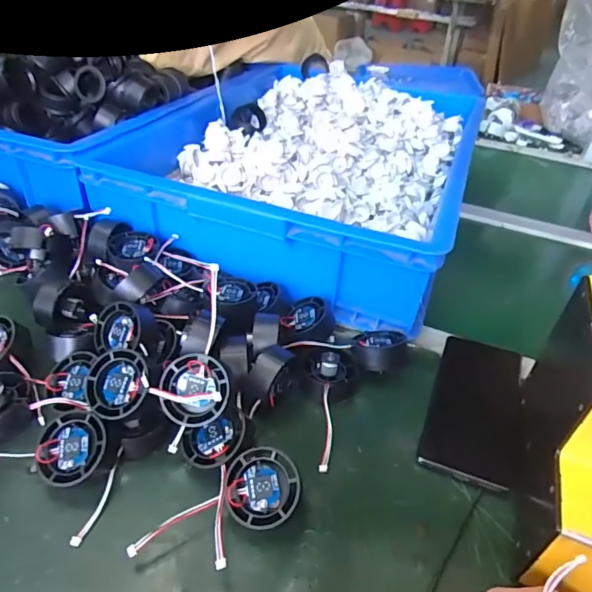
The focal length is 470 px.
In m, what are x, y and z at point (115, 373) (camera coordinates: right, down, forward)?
(-0.139, 0.060, 0.363)

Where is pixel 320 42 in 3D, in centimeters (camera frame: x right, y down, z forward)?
(5.7, -58.0, 107.9)

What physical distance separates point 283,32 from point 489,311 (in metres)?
1.02

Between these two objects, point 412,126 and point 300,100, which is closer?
point 412,126

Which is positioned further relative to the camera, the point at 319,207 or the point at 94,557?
the point at 319,207

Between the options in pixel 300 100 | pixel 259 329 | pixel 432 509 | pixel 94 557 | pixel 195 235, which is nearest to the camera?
pixel 94 557

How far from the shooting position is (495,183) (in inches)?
45.41

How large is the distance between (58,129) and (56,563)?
0.58 m

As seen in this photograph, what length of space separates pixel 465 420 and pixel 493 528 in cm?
9.5

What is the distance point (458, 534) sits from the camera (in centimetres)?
34.2

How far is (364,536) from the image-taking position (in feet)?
1.10

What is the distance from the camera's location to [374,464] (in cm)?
38.3

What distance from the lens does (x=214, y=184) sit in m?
0.66

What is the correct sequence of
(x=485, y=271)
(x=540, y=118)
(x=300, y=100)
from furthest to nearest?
(x=485, y=271)
(x=540, y=118)
(x=300, y=100)

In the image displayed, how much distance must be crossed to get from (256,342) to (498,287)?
1.20 m

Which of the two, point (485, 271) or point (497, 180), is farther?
point (485, 271)

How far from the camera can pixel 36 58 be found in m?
0.68

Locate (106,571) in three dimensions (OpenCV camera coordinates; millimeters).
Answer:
(-126, 183, 312)

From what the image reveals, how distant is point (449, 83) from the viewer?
1331mm

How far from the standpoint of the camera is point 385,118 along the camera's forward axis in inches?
29.89

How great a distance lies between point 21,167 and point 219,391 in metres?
0.42

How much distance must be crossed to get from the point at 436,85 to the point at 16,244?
47.64 inches

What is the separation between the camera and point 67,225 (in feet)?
1.74
